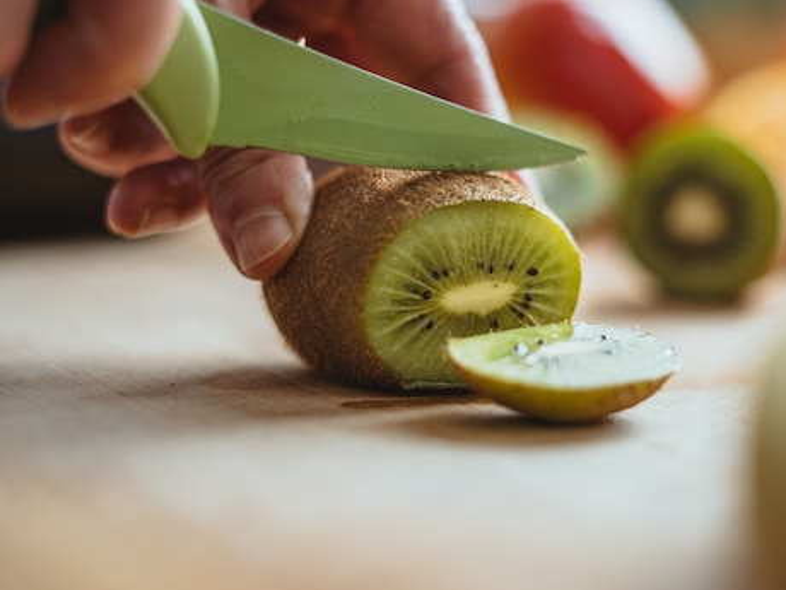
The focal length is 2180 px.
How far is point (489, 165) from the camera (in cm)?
47.5
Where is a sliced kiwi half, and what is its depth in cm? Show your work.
Pixel: (417, 274)
Endpoints: (270, 308), (571, 240)
Apparent size = √((571 - 270)² + (308 - 240)²) = 309 px
Real size ≈ 6.6 cm
Depth = focal length × real size / apparent size = 2180 × 6.6 / 309 = 46.6 cm
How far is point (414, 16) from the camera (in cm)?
50.4
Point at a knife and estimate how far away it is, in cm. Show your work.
Pixel: (308, 100)
Endpoints: (36, 28), (574, 156)
Apparent size = √((574 - 36)² + (156 - 28)²) = 553 px
Real size ≈ 11.5 cm
Depth = focal length × real size / apparent size = 2180 × 11.5 / 553 = 45.3 cm
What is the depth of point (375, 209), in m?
0.464
